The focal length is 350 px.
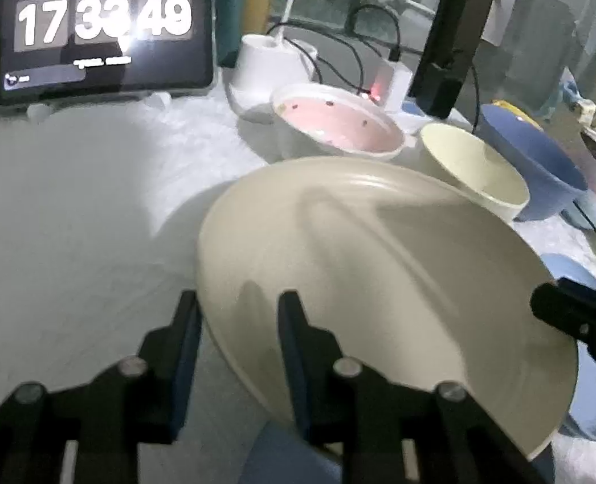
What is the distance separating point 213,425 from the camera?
0.487ft

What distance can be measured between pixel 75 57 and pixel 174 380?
341mm

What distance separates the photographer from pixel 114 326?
16.5 centimetres

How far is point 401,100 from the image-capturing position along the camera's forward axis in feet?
1.281

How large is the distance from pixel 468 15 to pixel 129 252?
62.4cm

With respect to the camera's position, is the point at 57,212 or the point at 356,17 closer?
the point at 57,212

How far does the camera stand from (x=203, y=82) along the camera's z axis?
33.8 centimetres

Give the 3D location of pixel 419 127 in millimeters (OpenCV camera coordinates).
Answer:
(163, -144, 421)

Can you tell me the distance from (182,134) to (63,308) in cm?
19.6

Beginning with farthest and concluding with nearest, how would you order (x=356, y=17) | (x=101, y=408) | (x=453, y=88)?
(x=356, y=17) > (x=453, y=88) > (x=101, y=408)

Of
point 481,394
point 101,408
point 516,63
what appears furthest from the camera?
point 516,63

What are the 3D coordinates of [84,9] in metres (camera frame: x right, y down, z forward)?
(-0.207, -0.236, 0.245)

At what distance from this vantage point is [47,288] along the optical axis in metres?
0.163

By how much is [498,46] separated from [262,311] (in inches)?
28.35

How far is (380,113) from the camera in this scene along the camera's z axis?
313mm

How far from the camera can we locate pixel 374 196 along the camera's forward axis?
0.715 ft

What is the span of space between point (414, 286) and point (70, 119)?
0.328m

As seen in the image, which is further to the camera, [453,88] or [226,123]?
[453,88]

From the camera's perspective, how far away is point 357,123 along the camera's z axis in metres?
0.327

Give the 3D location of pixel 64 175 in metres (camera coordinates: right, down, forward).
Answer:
(-0.179, -0.050, 0.223)

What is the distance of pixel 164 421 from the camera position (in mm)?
66

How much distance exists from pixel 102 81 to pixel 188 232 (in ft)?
0.671

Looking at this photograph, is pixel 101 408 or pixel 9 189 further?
pixel 9 189
